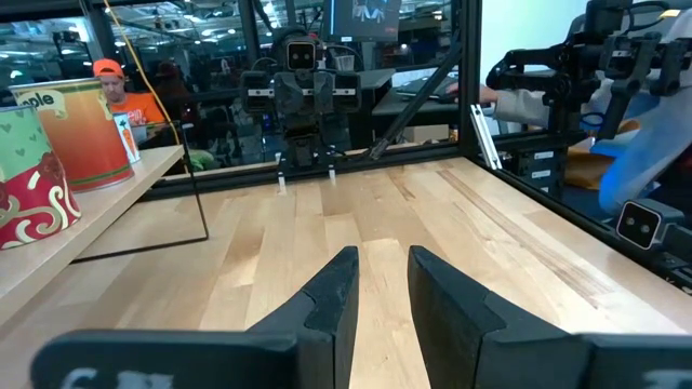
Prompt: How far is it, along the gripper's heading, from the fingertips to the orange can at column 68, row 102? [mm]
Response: Around 216 mm

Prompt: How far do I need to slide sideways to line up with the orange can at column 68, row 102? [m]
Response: Left: 0.256 m

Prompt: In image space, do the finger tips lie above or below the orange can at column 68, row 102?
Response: Below

